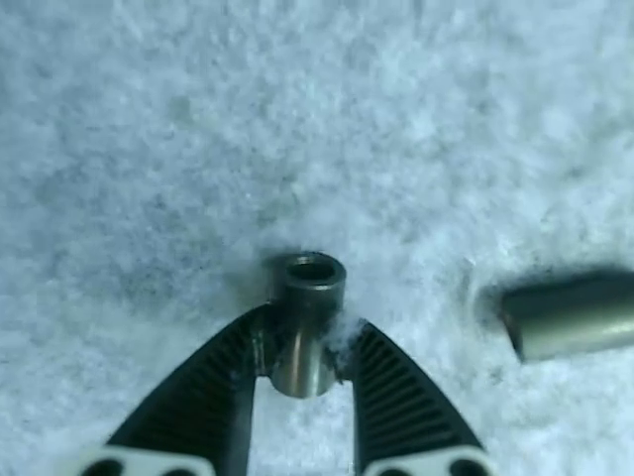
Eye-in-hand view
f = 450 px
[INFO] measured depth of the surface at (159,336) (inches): 5.2
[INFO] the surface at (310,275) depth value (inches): 4.6
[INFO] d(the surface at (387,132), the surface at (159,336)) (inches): 3.5
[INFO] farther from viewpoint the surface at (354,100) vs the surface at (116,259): surface at (116,259)
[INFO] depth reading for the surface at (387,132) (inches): 4.0
